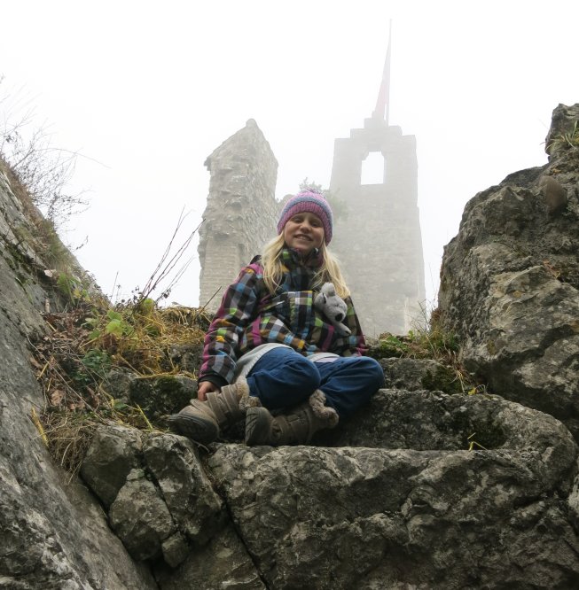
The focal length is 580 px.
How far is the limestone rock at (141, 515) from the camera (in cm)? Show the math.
Edges: (118, 492), (161, 553)
Real span ≈ 23.6 cm
Apparent span = √((161 − 118)² + (553 − 492)²) = 75 px
Distance from the camera = focal length × real span ÷ apparent span = 580 × 23.6 ÷ 75 = 182.5 cm
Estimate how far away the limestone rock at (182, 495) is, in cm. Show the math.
Edges: (150, 433), (207, 541)
Real span ≈ 39.7 cm
Apparent span = √((207 − 150)² + (541 − 433)²) = 122 px
Distance from the camera = focal length × real span ÷ apparent span = 580 × 39.7 ÷ 122 = 188.7 cm
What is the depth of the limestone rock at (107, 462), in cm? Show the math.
Edges: (138, 430), (104, 507)
Real span ≈ 28.0 cm
Apparent span = √((138 − 104)² + (507 − 430)²) = 84 px
Distance from the camera = focal length × real span ÷ apparent span = 580 × 28.0 ÷ 84 = 193.3 cm
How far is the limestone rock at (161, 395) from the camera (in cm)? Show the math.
Edges: (128, 396), (195, 396)
Real span ≈ 29.1 cm
Apparent span = 195 − 128 = 67 px
Distance from the camera = focal length × real span ÷ apparent span = 580 × 29.1 ÷ 67 = 251.9 cm
